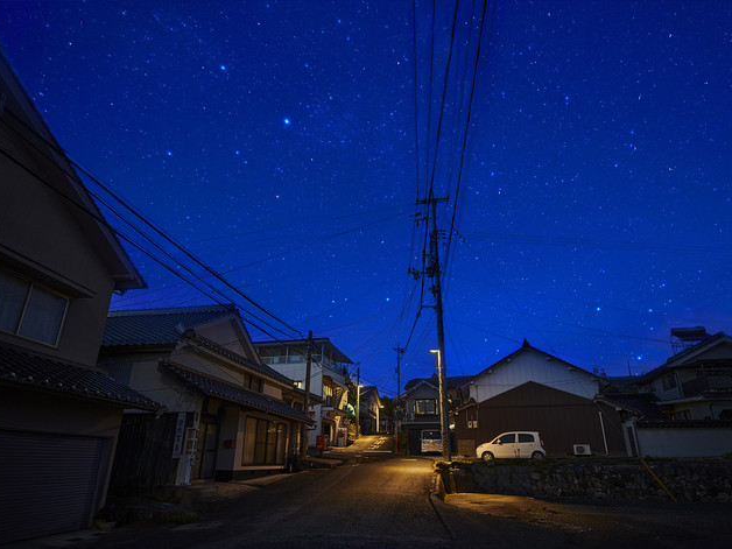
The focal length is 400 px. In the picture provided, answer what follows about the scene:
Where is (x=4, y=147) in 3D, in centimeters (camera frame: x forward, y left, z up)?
(938, 847, 297)

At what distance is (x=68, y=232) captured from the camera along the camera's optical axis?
36.1 ft

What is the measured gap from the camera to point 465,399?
3765 centimetres

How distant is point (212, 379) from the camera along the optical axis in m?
16.9

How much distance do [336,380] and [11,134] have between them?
3870cm

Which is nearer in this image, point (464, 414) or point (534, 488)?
point (534, 488)

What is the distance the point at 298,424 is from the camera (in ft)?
83.5

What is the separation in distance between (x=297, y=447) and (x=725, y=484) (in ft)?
65.6

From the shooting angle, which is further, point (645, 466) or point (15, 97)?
point (645, 466)

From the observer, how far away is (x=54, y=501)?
30.2 feet

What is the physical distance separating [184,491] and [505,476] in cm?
1155

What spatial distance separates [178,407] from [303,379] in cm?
2620

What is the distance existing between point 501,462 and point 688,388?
75.5 ft

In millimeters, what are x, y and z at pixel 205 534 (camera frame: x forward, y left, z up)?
(8925, 3569, -5791)

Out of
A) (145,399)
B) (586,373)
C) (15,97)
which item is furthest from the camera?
(586,373)

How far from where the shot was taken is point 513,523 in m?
9.64

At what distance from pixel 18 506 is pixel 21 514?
22 centimetres

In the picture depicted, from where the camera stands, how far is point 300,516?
1045 cm

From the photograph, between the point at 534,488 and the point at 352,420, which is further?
the point at 352,420

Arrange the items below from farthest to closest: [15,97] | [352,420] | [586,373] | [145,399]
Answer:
[352,420] → [586,373] → [145,399] → [15,97]

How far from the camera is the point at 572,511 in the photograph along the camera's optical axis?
11.9 meters

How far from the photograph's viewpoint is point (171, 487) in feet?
40.9

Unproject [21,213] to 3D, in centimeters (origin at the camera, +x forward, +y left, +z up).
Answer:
(957, 823, 145)
